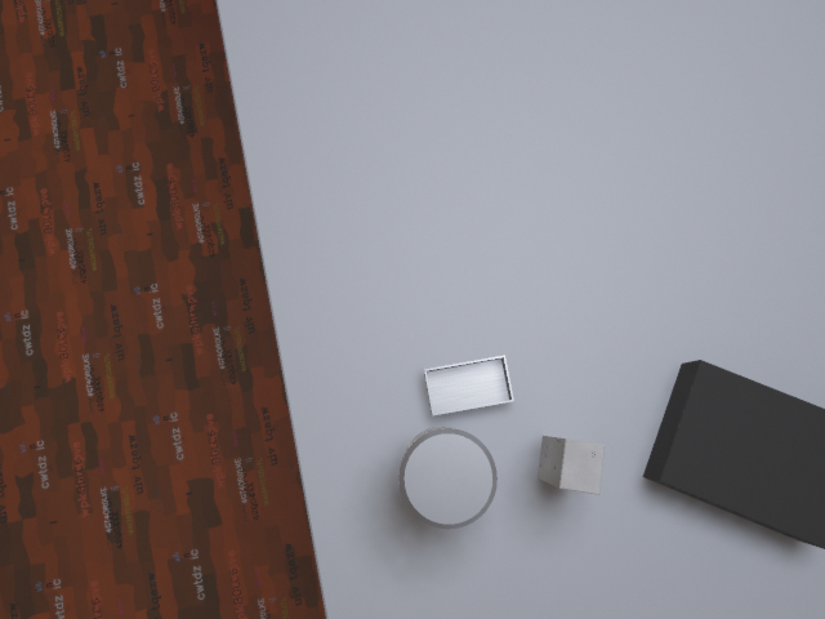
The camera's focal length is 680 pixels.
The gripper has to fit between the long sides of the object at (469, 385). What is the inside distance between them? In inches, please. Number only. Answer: 1.5
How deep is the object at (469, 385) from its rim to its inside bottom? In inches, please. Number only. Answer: 0.7
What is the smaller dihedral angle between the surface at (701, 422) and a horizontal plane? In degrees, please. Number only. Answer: 0
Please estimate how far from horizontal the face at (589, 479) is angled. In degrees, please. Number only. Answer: 0
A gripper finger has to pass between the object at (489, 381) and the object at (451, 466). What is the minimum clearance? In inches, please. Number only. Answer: 0.4
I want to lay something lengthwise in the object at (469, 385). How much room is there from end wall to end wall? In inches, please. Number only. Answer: 2.8
